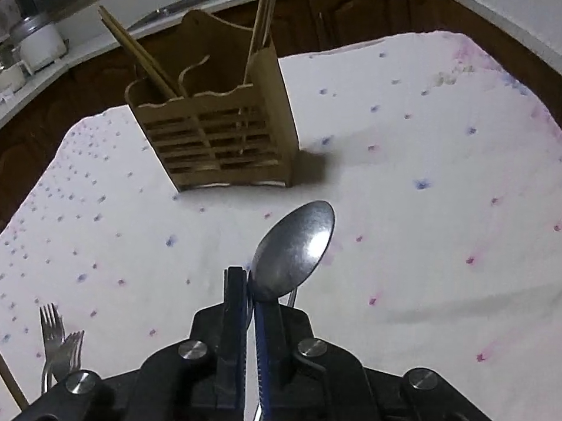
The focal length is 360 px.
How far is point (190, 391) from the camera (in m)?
0.07
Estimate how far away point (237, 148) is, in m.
0.36
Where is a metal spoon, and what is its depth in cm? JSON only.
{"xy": [291, 251], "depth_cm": 10.9}
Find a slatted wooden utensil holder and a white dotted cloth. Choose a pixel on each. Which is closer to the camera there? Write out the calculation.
Slatted wooden utensil holder: at (229, 129), depth ~ 35.0 cm
White dotted cloth: at (480, 259), depth ~ 22.8 cm
Comparison: 22.8 < 35.0
Answer: white dotted cloth
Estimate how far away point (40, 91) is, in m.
1.27
